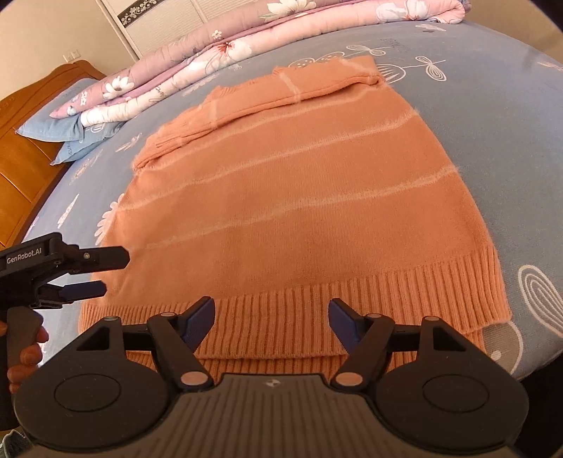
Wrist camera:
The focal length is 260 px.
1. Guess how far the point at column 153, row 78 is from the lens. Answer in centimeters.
Approximately 82.6cm.
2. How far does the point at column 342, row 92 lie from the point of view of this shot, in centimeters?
Estimated at 32.8cm.
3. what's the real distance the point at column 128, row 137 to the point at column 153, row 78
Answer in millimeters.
Best guess: 327mm.
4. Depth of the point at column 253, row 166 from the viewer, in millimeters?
Estimated at 298mm.
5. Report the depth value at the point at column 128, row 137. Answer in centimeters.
72.9cm from the camera.
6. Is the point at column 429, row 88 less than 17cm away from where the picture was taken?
no
